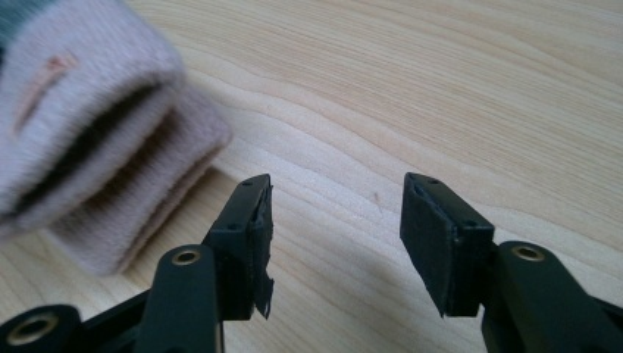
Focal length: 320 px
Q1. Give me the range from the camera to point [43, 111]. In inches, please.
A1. 3.7 inches.

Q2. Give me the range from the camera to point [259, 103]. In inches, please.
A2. 6.9 inches.

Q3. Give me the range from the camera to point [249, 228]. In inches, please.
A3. 2.8 inches.

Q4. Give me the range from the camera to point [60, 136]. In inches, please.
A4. 3.6 inches.

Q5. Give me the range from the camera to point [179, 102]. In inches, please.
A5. 5.1 inches.

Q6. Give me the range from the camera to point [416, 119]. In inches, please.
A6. 6.3 inches.

